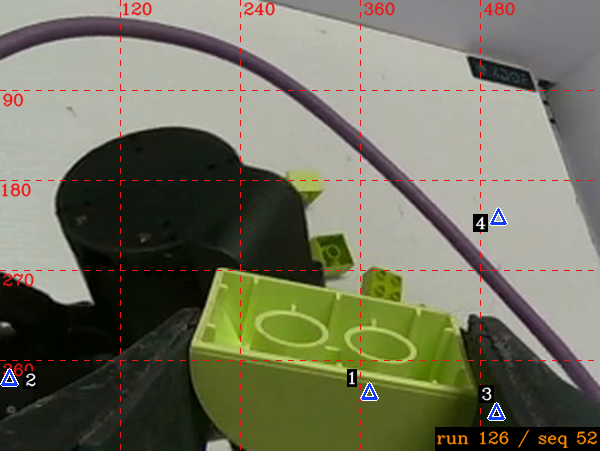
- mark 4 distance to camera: 851 millimetres.
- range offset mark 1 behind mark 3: 22 millimetres.
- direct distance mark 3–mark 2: 221 millimetres.
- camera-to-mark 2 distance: 282 millimetres.
